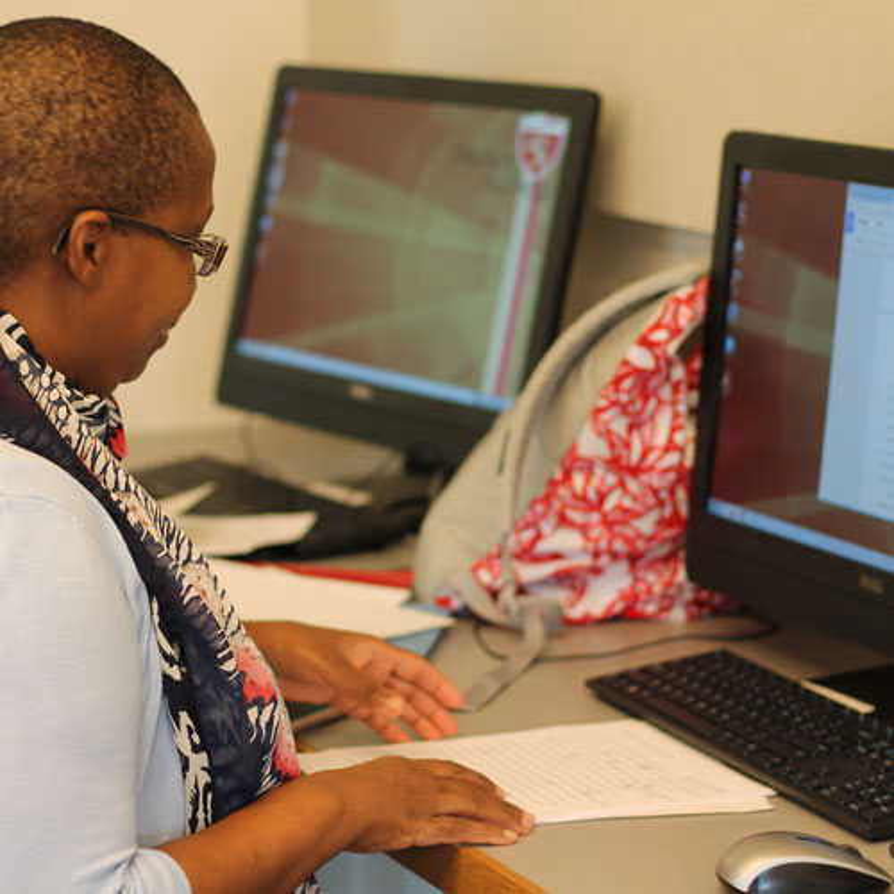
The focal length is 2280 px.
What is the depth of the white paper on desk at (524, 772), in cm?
134.6
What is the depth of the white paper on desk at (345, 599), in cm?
159.4
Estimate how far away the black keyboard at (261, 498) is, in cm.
180.3
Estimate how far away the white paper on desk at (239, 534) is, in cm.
173.7
